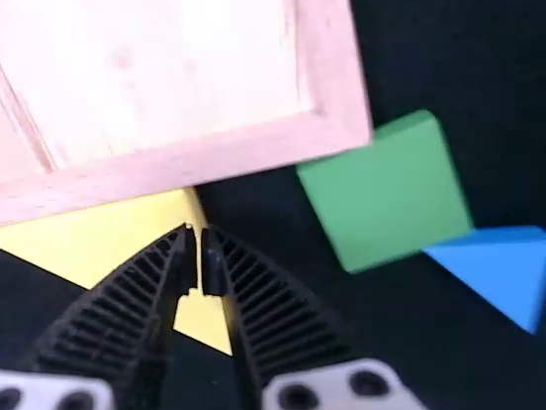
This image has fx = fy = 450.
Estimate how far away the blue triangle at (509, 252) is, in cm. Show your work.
True size ≈ 2.6 cm
Edges: (477, 293), (530, 226)
Size in the image = √((530 - 477)² + (293 - 226)²) = 85 px
Distance from the camera = focal length · true size / size in the image = 450 · 2.6 / 85 = 13.8 cm
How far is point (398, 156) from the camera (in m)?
0.127
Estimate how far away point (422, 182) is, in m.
0.130
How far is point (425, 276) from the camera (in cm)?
15.6
